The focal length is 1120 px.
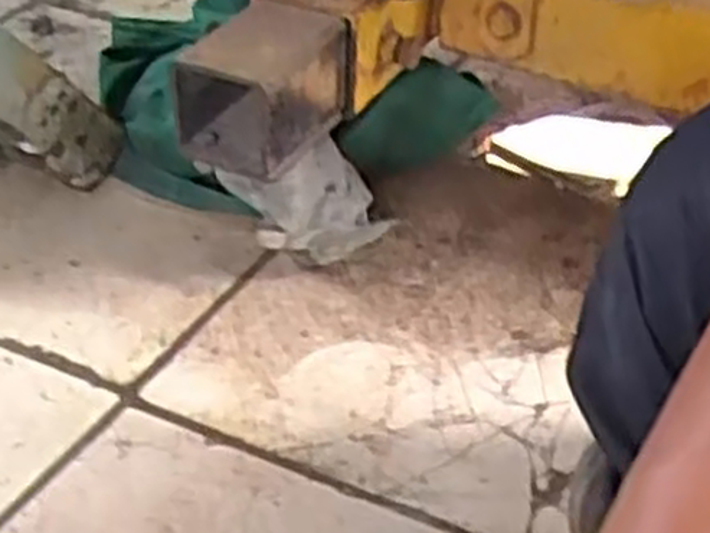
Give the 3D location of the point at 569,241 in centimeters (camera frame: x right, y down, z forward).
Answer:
(14.9, -1.7, 77.9)

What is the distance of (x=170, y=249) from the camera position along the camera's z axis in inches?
29.43

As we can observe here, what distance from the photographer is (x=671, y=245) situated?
1.397ft

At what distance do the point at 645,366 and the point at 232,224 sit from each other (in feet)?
1.306

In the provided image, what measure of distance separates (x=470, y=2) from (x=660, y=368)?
15.74 inches

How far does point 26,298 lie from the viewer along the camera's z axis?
0.695 metres

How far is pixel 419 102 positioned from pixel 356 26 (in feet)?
0.368

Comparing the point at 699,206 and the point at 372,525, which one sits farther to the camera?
the point at 372,525

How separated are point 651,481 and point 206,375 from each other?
352 mm

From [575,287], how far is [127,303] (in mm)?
289

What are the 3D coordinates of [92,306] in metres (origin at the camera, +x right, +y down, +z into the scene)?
(-0.163, 0.025, 0.698)

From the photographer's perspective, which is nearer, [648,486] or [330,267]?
[648,486]

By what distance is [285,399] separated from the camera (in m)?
0.641

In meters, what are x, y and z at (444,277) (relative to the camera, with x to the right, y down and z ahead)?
(0.059, 0.007, 0.739)

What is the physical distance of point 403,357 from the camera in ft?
2.200

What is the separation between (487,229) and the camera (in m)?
0.790

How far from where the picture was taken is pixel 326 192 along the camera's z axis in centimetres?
69.4

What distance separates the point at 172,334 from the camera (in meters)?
0.677

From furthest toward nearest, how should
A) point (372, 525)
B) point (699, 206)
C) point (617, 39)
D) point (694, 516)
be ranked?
point (617, 39) → point (372, 525) → point (699, 206) → point (694, 516)

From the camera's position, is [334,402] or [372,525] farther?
[334,402]

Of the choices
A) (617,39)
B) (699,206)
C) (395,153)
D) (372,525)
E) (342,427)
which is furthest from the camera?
(395,153)

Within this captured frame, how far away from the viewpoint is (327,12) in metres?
0.668

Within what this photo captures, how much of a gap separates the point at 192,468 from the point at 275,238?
16.5 centimetres
